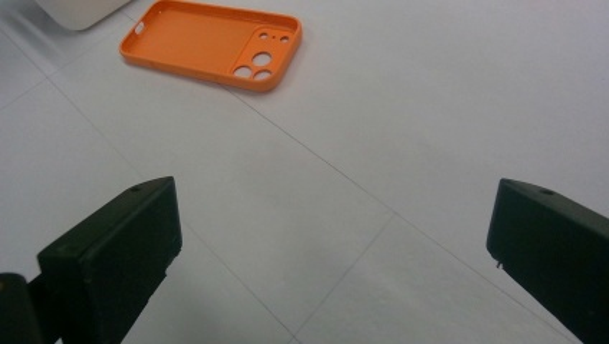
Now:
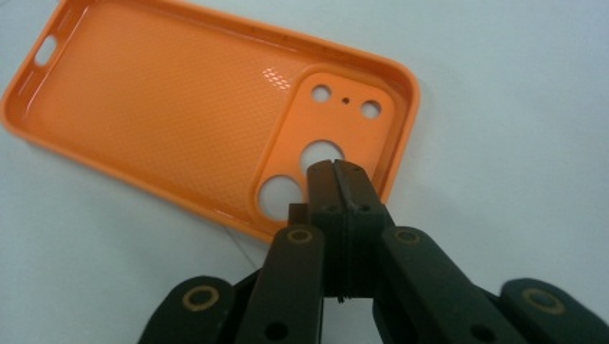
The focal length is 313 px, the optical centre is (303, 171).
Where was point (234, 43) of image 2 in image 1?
[225, 21]
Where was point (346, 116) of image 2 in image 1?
[274, 43]
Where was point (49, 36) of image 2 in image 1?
[141, 22]
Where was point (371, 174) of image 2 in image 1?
[281, 62]
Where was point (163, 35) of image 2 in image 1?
[192, 20]
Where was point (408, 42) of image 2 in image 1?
[301, 15]
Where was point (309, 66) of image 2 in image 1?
[258, 26]
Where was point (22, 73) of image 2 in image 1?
[128, 36]
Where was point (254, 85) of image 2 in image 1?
[234, 34]
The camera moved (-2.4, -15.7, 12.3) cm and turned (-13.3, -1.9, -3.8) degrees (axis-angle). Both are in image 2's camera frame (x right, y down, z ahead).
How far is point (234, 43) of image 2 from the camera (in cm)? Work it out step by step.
Match in image 1: (225, 21)
Lens distortion: small
With the camera's turn undone = (225, 21) rotated by (13.3, 1.9, 3.8) degrees = (239, -85)
Disparity in y = -85 - 43 = -128 px
Pixels from centre = -85 - 171 = -256 px
Depth = (focal length * move down - pixels from centre * move ahead) / disparity = (313 * (-15.7) - (-256) * 12.3) / (-128) = (-4914.1 - (-3148.8)) / (-128) = -1765.3 / (-128) = 13.8 cm
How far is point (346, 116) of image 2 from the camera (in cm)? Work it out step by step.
Match in image 1: (274, 43)
Lens distortion: small
With the camera's turn undone = (274, 43) rotated by (13.3, 1.9, 3.8) degrees = (294, -54)
Disparity in y = -54 - 116 = -170 px
Pixels from centre = -54 - 171 = -225 px
Depth = (focal length * move down - pixels from centre * move ahead) / disparity = (313 * (-15.7) - (-225) * 12.3) / (-170) = (-4914.1 - (-2767.5)) / (-170) = -2146.6 / (-170) = 12.6 cm
